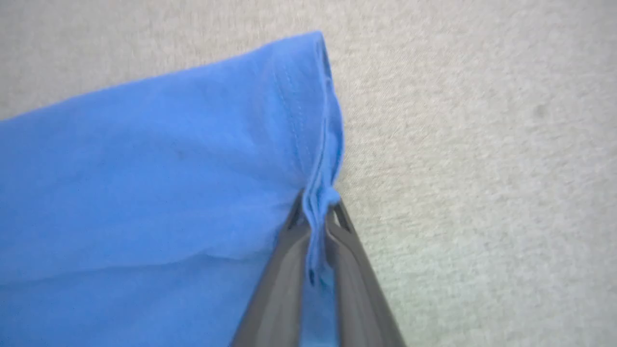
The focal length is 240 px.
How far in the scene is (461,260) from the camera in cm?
10.9

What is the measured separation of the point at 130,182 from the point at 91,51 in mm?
91

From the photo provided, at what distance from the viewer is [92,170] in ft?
0.409

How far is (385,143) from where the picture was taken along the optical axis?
119 mm

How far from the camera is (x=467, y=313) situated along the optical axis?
106 millimetres

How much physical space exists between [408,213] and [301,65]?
8.8 cm

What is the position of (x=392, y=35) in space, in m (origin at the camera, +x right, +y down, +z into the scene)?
(0.046, -0.076, 0.130)

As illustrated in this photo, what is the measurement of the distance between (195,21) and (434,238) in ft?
0.580

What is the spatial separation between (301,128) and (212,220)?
0.063 m

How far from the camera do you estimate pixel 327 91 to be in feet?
0.378

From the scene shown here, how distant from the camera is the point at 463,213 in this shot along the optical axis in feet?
0.370

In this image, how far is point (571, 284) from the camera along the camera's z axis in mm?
107

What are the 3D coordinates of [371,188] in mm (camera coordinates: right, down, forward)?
(31, 8, 116)

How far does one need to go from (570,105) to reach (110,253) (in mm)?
254

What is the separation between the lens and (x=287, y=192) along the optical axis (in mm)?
114

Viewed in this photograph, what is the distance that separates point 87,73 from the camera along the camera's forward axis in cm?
13.6

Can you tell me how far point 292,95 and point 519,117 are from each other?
0.118 metres

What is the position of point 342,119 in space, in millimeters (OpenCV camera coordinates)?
(17, -27, 121)
